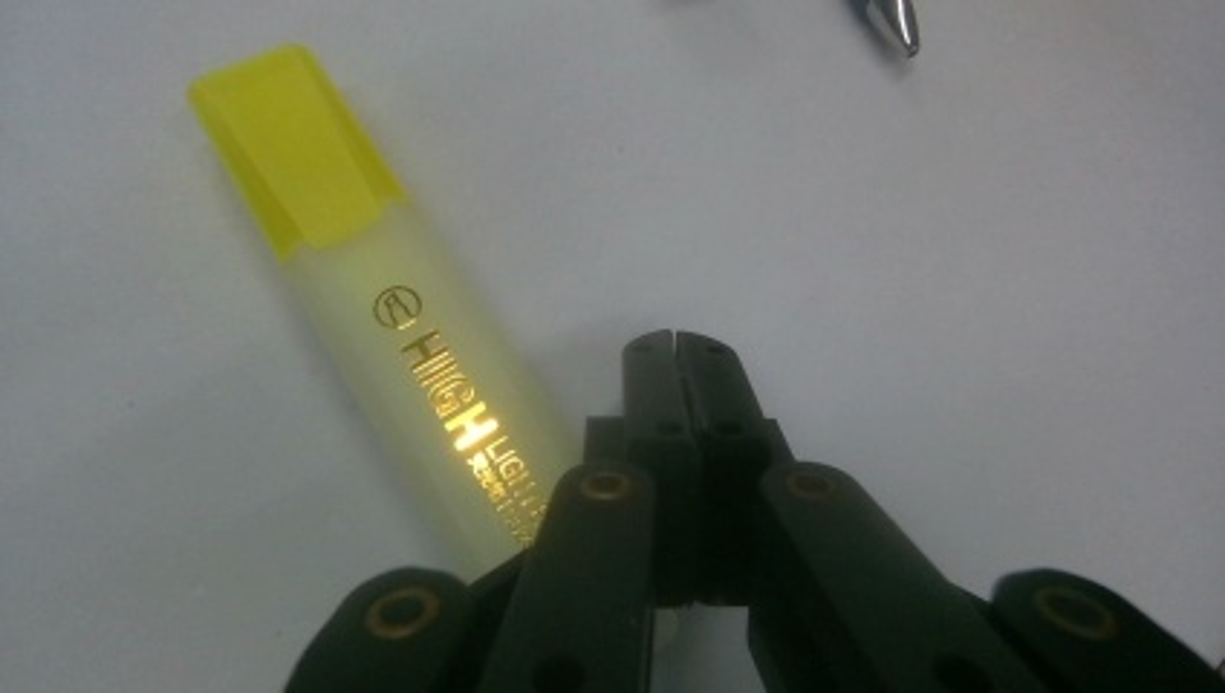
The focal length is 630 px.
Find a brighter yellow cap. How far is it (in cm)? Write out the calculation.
Pixel: (307, 168)
Endpoints: (234, 180), (350, 115)
Size in pixels = √((350 − 234)² + (180 − 115)²) = 133 px
Physical size ≈ 2.2 cm
Depth = focal length × physical size ÷ size in pixels = 630 × 2.2 ÷ 133 = 10.4 cm
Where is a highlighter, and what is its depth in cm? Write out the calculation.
Pixel: (460, 411)
Endpoints: (321, 337), (450, 259)
Size in pixels = √((450 − 321)² + (337 − 259)²) = 151 px
Physical size ≈ 2.6 cm
Depth = focal length × physical size ÷ size in pixels = 630 × 2.6 ÷ 151 = 10.8 cm
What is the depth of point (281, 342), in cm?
10.7
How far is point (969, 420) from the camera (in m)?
0.12
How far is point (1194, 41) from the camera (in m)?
0.17
